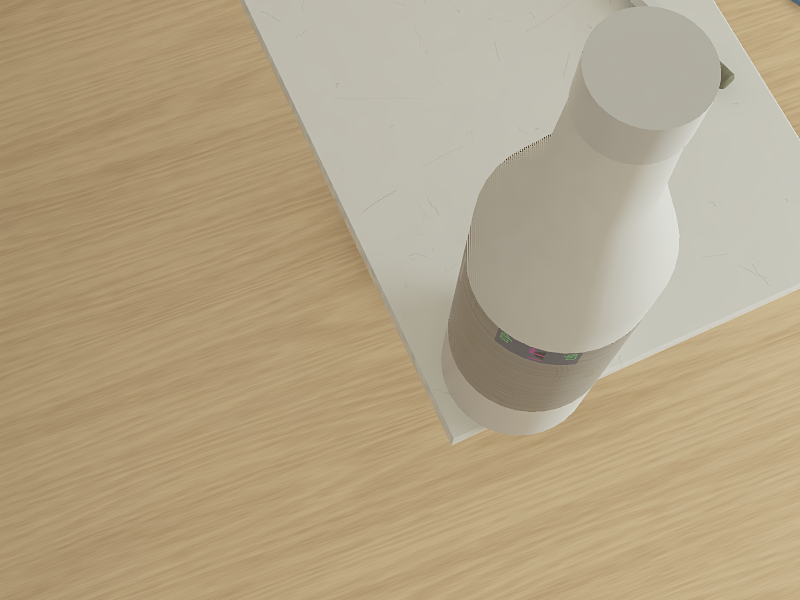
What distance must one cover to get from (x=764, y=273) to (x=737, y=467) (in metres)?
0.146

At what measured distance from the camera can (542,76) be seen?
51.2 cm

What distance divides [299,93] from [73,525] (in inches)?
9.46

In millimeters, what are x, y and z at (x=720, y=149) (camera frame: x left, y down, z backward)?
(-137, -64, -503)

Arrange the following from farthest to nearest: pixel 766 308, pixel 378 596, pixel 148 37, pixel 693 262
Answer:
1. pixel 148 37
2. pixel 766 308
3. pixel 378 596
4. pixel 693 262

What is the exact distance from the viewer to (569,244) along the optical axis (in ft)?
0.996

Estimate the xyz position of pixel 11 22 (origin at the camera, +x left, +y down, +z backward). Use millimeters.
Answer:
(219, -156, -663)

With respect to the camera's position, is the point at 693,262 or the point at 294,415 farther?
the point at 294,415

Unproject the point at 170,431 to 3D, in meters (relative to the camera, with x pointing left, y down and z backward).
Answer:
(0.115, 0.066, -0.591)

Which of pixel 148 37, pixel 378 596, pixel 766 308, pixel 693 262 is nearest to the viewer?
pixel 693 262

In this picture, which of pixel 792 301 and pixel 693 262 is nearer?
pixel 693 262

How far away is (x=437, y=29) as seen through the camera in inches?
20.38

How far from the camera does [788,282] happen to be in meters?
0.484

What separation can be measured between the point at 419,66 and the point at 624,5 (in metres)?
0.097

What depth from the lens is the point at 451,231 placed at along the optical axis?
0.487 m

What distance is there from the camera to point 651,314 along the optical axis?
0.478 m

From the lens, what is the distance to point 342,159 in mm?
496

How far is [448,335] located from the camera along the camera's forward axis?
0.430 m

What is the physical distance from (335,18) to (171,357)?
197 mm

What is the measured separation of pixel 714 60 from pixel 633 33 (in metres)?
0.018

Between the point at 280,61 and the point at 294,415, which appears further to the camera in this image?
the point at 294,415

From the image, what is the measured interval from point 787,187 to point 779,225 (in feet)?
0.060

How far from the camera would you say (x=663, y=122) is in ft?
0.810
